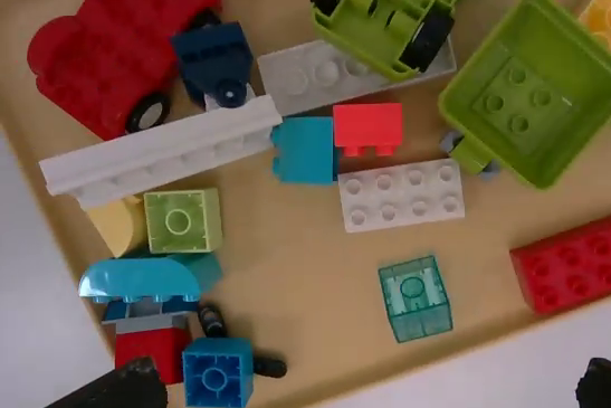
Prompt: To bring the tray at <298, 293> to the light green block at <182, 218>, is the motion to the right or to the left in the image?
Response: left

Prompt: Quick one: in the image, is the light green block at <182, 218> right of the white studded block at <410, 193> or left of it?
Response: left

Prompt: Estimate the width of the white studded block at <410, 193>: is it above 0.02 metres? Reply YES or NO.
Response: YES

Prompt: Is the light green block at <182, 218> under 0.07 metres wide? Reply YES or NO.
Response: YES

Prompt: If the robot picked up the white studded block at <410, 193> and carried it over to the tray at <298, 293>, would it move up or down in the image?
Response: down

